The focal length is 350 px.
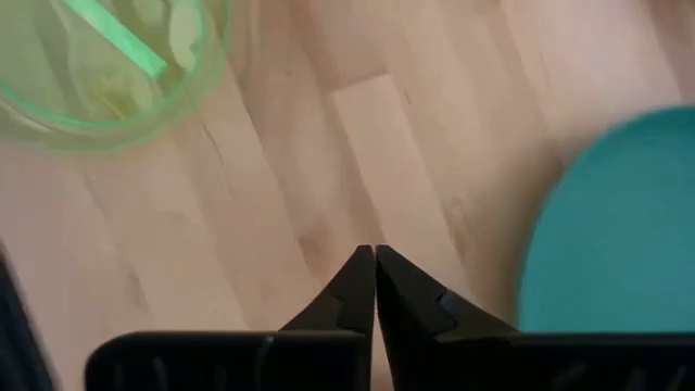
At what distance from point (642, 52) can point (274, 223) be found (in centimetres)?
28.9

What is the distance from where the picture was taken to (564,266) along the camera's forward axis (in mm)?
233

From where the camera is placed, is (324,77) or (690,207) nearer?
(324,77)

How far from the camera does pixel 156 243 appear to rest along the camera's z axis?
7.92 inches

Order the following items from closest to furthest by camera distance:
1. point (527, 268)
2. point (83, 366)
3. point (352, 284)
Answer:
1. point (352, 284)
2. point (83, 366)
3. point (527, 268)

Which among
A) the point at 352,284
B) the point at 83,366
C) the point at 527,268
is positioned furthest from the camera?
the point at 527,268

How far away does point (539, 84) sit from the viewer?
0.240 metres

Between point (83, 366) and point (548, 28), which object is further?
point (548, 28)

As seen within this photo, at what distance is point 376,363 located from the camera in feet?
0.709

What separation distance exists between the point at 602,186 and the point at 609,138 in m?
0.032

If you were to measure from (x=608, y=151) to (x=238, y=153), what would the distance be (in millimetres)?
245

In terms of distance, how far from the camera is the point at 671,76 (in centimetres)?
25.6

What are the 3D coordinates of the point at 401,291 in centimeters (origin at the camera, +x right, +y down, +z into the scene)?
(1.2, 2.0, 7.6)

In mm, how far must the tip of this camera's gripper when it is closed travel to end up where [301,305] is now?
118

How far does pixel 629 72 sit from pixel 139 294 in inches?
14.09

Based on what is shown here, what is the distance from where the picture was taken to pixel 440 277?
22.4 centimetres

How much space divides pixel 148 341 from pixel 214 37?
218 millimetres

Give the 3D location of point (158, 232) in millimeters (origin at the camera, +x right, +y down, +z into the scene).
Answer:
(-108, 20, 201)

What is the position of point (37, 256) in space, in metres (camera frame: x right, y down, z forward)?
(-0.170, 0.032, 0.192)

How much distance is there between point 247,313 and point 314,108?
0.427 feet

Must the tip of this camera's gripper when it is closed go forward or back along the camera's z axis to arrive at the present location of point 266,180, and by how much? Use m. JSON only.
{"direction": "forward", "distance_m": 0.103}

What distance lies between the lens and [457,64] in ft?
0.763

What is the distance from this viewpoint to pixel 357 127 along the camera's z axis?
221 millimetres

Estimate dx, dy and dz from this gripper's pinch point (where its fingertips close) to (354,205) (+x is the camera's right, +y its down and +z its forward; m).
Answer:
(-0.005, -0.014, 0.109)

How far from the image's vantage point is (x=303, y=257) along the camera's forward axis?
21.3 centimetres

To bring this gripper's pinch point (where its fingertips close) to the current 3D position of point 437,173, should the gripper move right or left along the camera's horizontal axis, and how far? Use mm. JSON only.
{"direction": "right", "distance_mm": 49}

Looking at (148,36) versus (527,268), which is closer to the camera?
(148,36)
